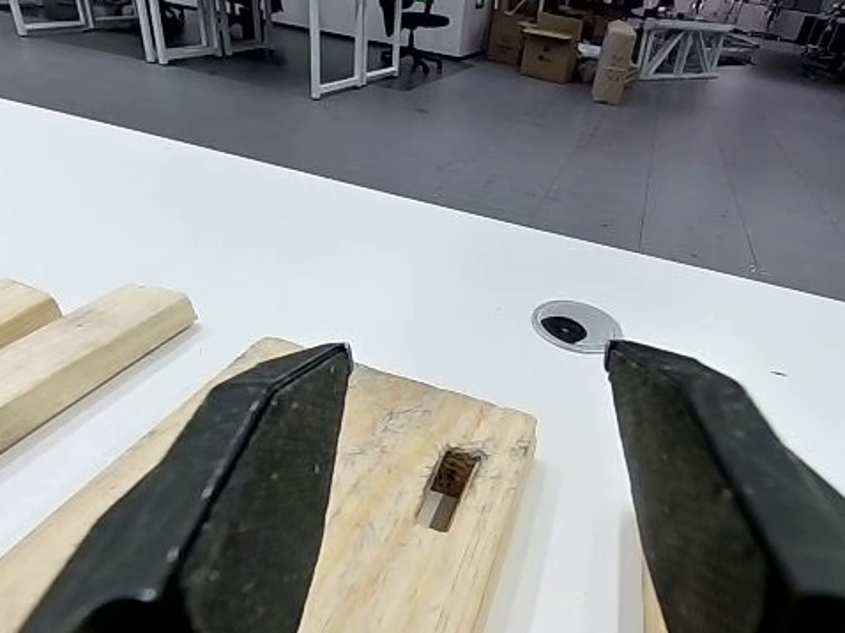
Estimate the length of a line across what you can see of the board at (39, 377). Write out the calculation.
Physical size ≈ 3.7 cm
Opposite edges: (15, 341), (61, 410)
Apparent size = √((61 - 15)² + (410 - 341)²) = 83 px
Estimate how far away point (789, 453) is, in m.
0.06
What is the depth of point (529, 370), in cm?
29.9
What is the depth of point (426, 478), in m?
0.20
